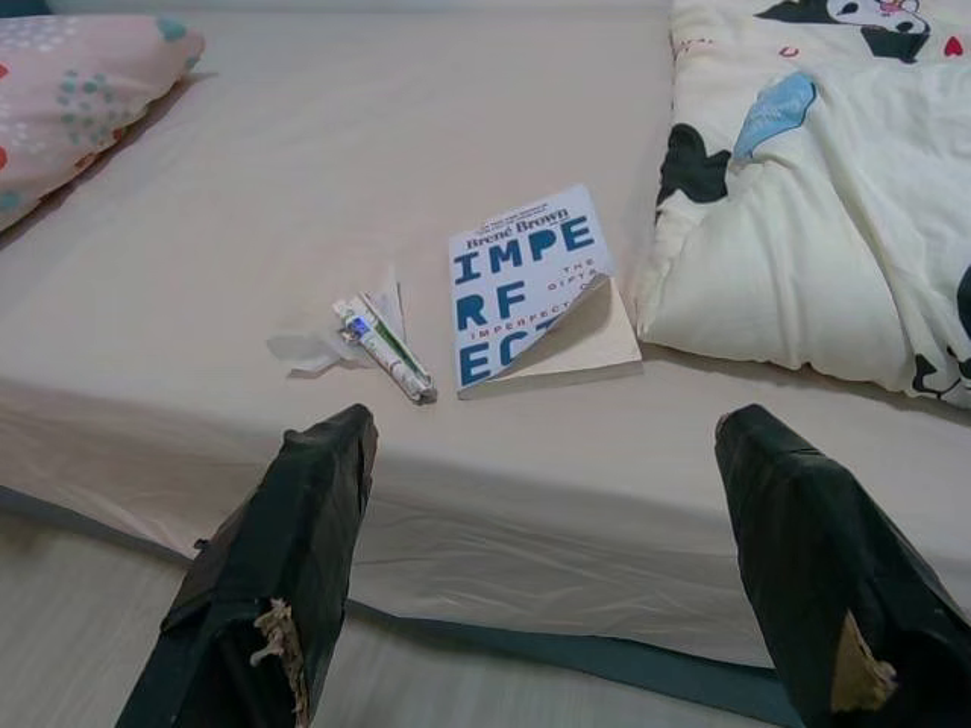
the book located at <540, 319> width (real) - 132 millimeters
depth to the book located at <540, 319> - 476 millimeters
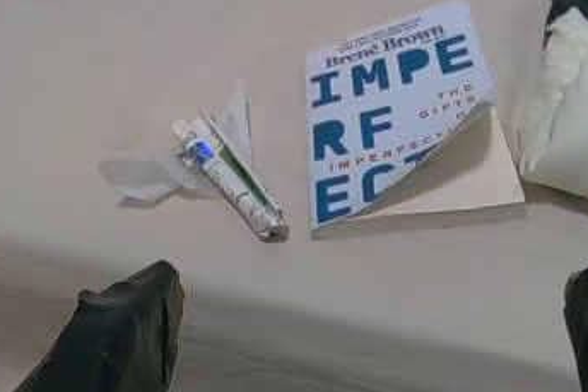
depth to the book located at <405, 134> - 485 millimeters
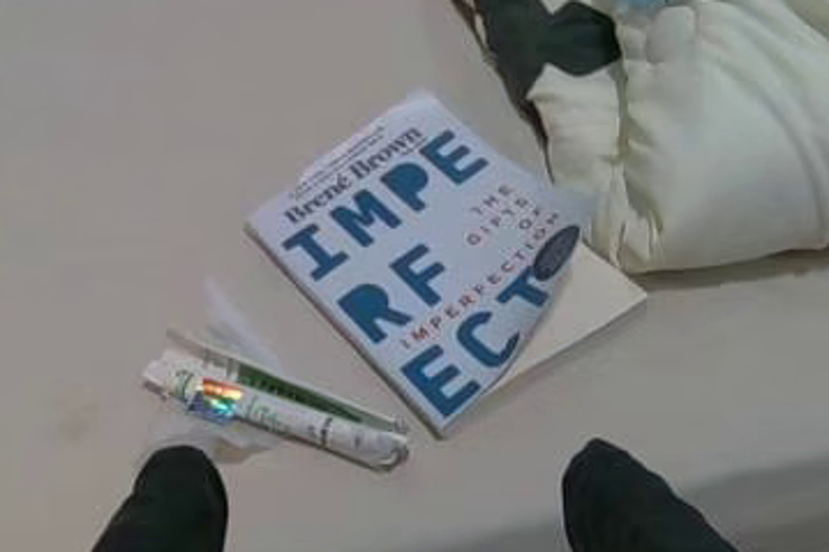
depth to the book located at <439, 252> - 518 millimeters
